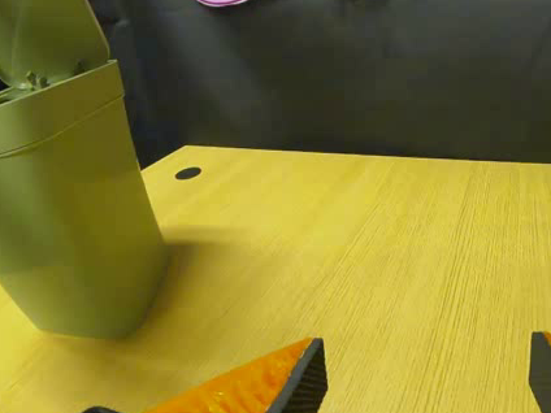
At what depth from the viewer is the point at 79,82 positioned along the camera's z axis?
333mm

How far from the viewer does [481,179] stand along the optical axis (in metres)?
0.560

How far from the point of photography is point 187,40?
833mm

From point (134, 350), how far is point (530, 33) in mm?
687

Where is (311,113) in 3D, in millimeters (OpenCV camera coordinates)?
(61, -194, 774)

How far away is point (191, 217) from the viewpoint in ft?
2.014

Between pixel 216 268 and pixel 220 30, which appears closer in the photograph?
pixel 216 268

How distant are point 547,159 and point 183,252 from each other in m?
0.574

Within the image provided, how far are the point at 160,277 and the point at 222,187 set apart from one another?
256 millimetres

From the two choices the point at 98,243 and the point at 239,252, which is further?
the point at 239,252

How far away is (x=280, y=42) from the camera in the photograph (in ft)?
2.401

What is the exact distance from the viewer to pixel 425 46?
1.976ft

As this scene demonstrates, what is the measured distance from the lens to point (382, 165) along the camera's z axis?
669 mm

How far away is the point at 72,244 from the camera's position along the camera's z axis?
0.340 meters

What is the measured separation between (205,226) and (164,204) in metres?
0.133

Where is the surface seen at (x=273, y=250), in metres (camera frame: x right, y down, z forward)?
(-0.003, 0.056, 0.496)

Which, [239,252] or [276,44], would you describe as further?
[276,44]
